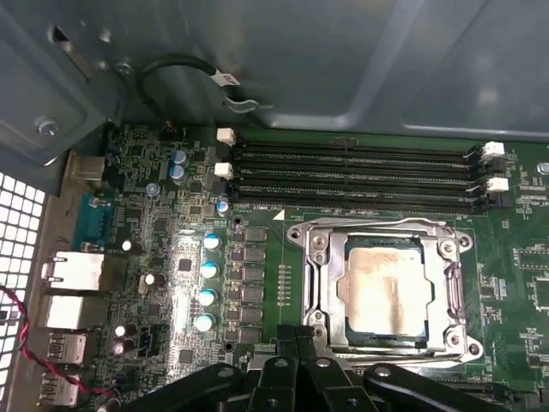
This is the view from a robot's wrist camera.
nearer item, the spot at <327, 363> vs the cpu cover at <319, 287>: spot at <327, 363>
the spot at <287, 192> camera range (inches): 7.6
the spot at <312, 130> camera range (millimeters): 204
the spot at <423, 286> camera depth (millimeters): 176
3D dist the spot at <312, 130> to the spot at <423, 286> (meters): 0.107
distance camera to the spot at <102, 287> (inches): 6.2
